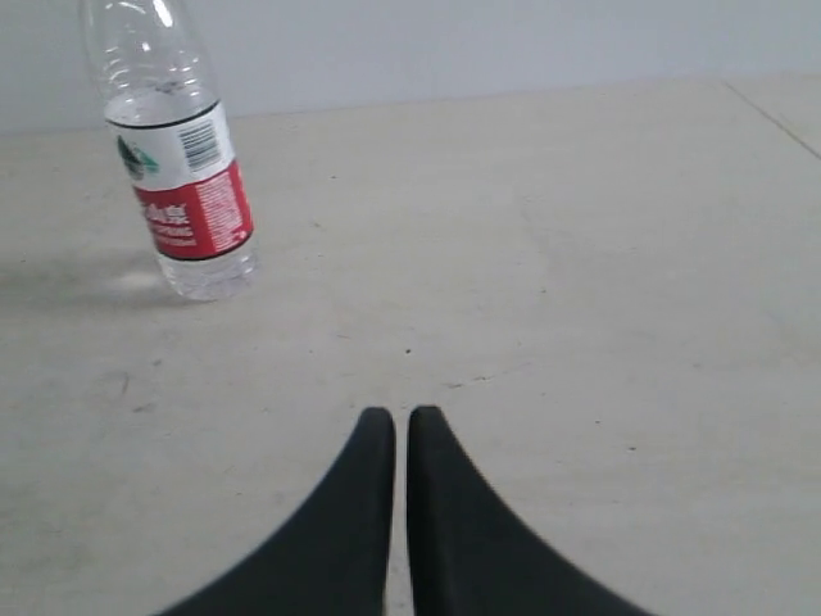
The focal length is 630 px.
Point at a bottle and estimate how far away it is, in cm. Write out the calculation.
Position in the image: (181, 168)
Opposite edges: (121, 158), (226, 121)
Size in pixels = √((226 − 121)² + (158 − 121)²) = 111 px
True size ≈ 6.3 cm
Depth = focal length × true size / size in pixels = 630 × 6.3 / 111 = 35.8 cm
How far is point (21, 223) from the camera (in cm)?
51.2
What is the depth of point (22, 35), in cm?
59.0
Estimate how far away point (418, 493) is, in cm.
8.7
